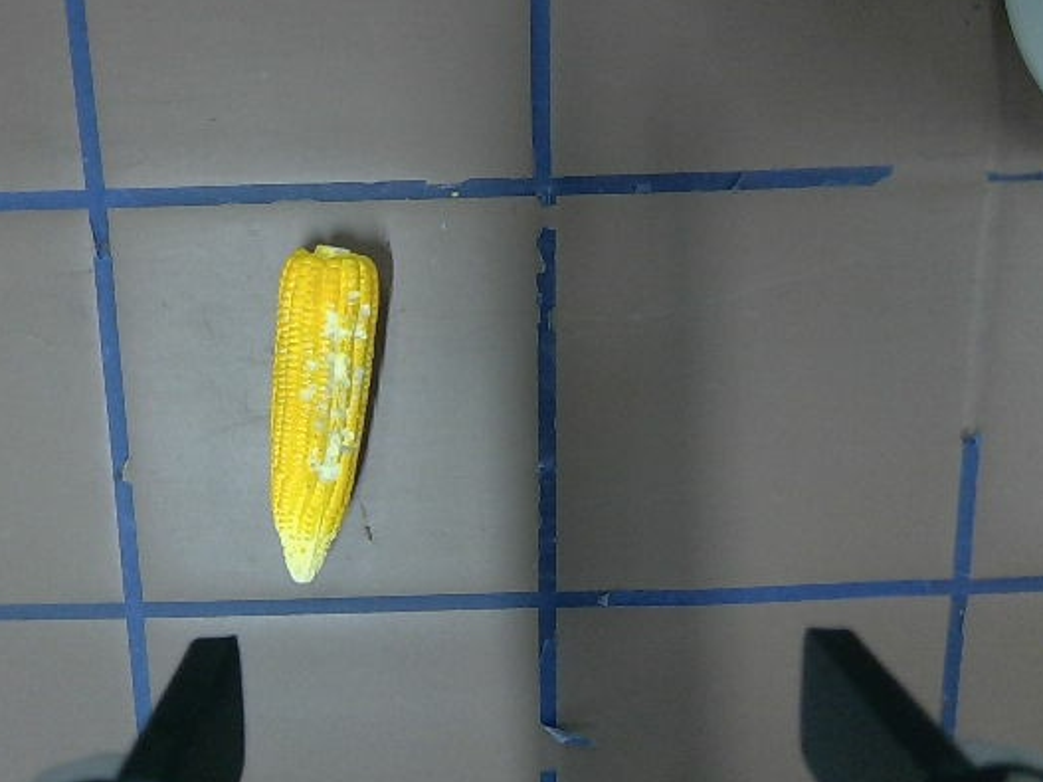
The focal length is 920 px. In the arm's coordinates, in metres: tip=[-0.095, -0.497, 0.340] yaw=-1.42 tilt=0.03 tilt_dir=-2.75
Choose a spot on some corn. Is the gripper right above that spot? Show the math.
Corn: pixel (329, 288)
Going straight down, the gripper lands at: (464, 338)
Gap right in the picture ≈ -0.068 m
Gap up in the picture ≈ 0.034 m
Picture right, in the arm's axes = (cos(yaw), sin(yaw)) = (cos(-1.42), sin(-1.42)) = (0.150, -0.989)
Picture up, in the arm's axes = (-sin(yaw), cos(yaw)) = (0.989, 0.150)
Move = gap right × picture right + gap up × picture up = -0.068 × (0.150, -0.989) + 0.034 × (0.989, 0.150) = (0.023, 0.072) m
New position = tip + move = (-0.095, -0.497) + (0.023, 0.072) = (-0.072, -0.425) m
Distance to move = √(0.023² + 0.072²) = 0.076 m
Lined up (within 0.02 m)? 0.076 ≥ 0.02, so no
